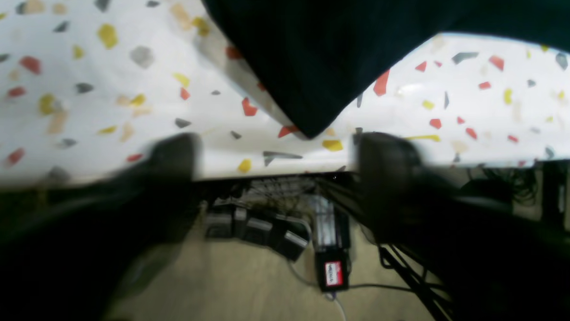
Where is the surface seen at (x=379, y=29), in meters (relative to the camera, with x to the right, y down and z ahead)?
(0.063, -0.087, 0.176)

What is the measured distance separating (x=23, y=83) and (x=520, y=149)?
0.337 m

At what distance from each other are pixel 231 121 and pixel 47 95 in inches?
4.46

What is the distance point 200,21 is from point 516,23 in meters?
0.229

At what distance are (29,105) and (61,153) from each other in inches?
1.52

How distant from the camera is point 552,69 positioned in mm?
202

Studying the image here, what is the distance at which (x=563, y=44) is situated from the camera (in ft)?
0.665

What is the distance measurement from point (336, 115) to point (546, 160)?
0.165 m

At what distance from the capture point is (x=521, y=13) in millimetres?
193

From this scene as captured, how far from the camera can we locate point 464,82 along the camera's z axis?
0.193 metres

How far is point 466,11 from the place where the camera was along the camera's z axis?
0.188 meters

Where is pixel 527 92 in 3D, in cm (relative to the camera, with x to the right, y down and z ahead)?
(18.4, -5.1, 19.9)

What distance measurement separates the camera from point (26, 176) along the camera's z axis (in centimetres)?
14.3

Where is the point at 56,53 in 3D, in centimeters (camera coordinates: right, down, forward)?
(-14.2, -6.6, 15.8)

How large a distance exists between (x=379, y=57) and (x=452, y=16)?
6.4cm

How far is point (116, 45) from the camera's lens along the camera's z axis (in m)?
0.163

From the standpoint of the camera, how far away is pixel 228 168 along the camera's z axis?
0.161 m

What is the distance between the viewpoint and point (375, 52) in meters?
0.177
